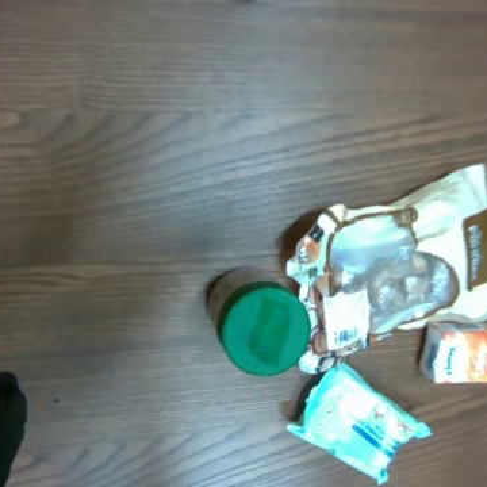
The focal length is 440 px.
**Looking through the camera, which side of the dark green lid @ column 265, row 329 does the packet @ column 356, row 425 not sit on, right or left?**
left

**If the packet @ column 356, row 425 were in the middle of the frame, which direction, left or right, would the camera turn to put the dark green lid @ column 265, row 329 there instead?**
left

